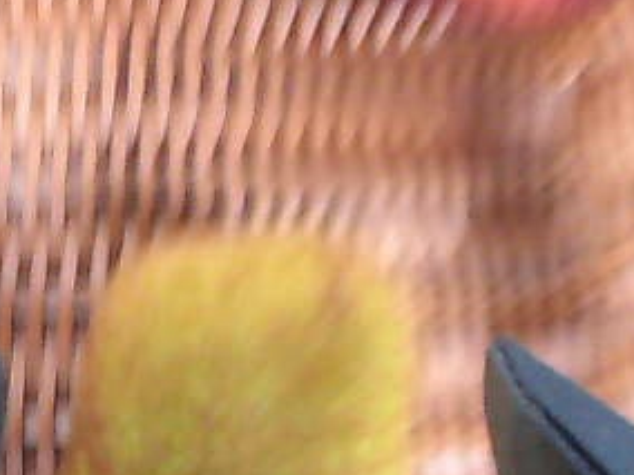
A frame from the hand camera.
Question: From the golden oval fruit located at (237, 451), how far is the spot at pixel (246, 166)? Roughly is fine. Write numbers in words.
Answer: three inches

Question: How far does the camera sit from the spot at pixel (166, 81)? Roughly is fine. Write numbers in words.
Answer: eight inches

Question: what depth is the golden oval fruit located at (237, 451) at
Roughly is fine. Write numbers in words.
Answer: six inches

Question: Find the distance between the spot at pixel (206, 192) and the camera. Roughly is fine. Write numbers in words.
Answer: eight inches

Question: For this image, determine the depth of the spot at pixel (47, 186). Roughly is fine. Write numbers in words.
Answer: eight inches

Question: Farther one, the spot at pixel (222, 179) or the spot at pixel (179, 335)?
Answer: the spot at pixel (222, 179)

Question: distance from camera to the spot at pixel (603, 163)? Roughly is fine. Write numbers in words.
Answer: eight inches

